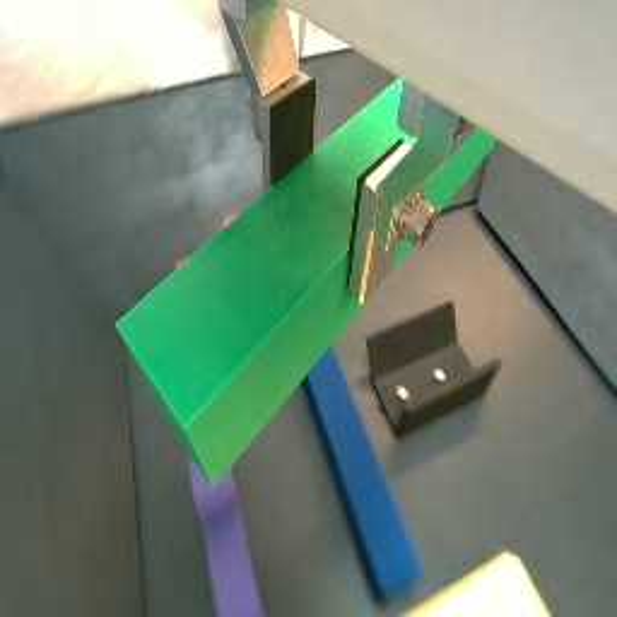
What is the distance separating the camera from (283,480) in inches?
15.35

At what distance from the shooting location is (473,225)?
59.0cm

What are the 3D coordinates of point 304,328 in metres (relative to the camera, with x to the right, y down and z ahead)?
(0.001, 0.005, 0.140)

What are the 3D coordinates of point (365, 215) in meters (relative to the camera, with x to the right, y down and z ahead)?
(0.021, -0.024, 0.125)

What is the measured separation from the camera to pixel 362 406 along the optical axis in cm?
43.4

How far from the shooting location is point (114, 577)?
32.1 cm

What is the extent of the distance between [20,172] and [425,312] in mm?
504

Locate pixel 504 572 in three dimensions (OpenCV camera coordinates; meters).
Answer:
(0.164, 0.158, 0.301)

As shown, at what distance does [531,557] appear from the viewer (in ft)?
1.168

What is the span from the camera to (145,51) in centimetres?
48.8

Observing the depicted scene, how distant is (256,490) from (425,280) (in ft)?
1.031

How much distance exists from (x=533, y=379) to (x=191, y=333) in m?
0.461

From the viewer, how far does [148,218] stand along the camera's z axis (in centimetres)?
48.6

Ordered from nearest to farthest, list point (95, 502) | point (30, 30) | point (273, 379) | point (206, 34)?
point (273, 379), point (95, 502), point (30, 30), point (206, 34)

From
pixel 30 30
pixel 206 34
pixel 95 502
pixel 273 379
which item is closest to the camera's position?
pixel 273 379

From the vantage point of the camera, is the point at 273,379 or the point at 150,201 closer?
the point at 273,379

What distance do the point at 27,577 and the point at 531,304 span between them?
23.10 inches

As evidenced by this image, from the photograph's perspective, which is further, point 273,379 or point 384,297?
point 384,297

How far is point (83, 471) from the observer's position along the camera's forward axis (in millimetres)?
345

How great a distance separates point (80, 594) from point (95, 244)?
11.94 inches

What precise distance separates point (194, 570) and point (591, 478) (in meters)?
0.411

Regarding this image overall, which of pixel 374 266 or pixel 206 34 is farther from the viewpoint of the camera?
pixel 206 34

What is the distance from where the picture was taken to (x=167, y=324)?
0.409 feet
